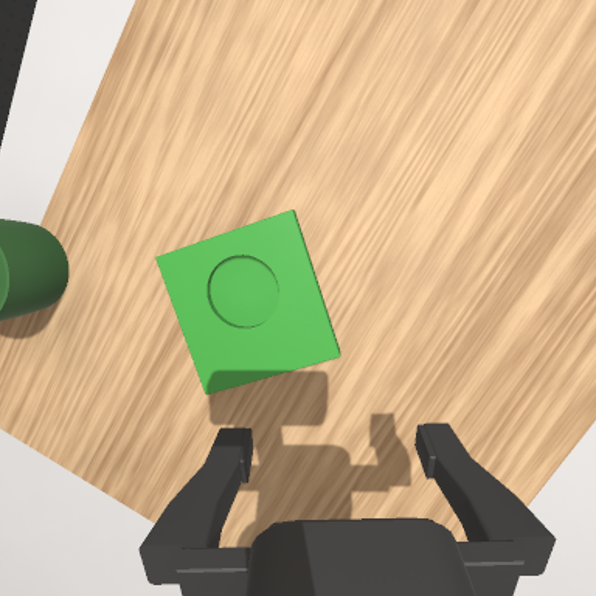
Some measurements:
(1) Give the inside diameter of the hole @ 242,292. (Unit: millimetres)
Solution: 39 millimeters.
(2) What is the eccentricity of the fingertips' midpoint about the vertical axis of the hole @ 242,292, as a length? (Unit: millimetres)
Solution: 68 millimeters.
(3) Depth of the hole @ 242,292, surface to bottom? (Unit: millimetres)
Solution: 5 millimeters.
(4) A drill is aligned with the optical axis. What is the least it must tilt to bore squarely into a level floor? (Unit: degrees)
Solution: 11°.
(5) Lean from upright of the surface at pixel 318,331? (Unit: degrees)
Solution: 90°.
